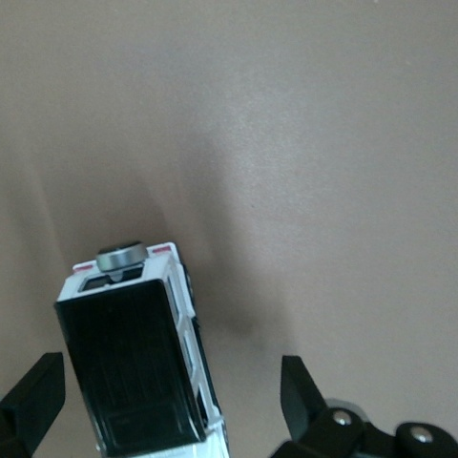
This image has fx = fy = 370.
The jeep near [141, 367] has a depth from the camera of thirteen centimetres.
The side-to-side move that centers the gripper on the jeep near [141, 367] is one centimetre left.
